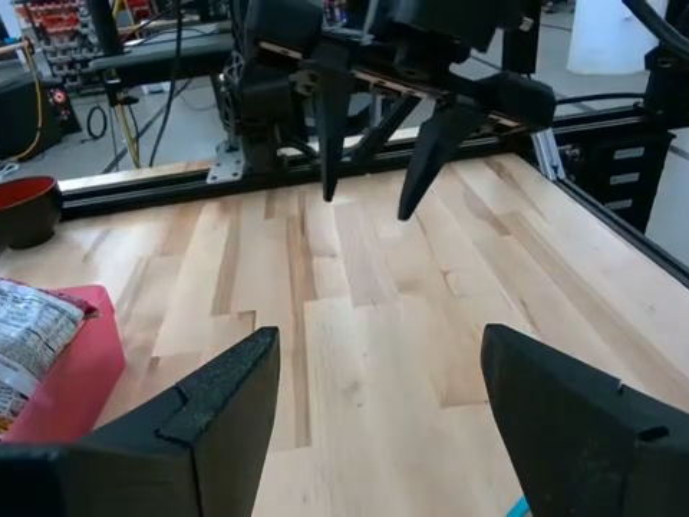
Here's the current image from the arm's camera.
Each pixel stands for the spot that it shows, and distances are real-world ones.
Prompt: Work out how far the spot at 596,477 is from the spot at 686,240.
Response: Approximately 231.4cm.

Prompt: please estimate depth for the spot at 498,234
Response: About 49.4cm from the camera.

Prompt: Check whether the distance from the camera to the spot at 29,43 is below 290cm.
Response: No.

